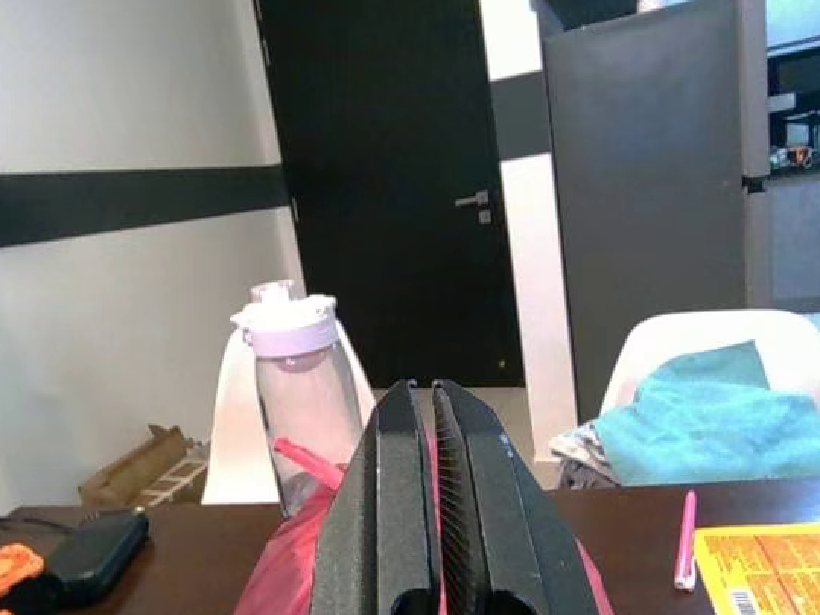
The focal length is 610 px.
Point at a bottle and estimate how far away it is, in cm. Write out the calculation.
Location: (305, 376)
Edges: (259, 404), (352, 380)
Span in pixels = sqrt((352 - 259)^2 + (404 - 380)^2) = 96 px
Real span: about 7.1 cm
Depth = focal length * real span / span in pixels = 610 * 7.1 / 96 = 45.1 cm
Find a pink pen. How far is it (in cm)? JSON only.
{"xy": [686, 544], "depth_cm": 44.0}
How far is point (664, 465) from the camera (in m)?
0.733
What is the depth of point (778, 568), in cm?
40.4
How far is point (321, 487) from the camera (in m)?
0.410
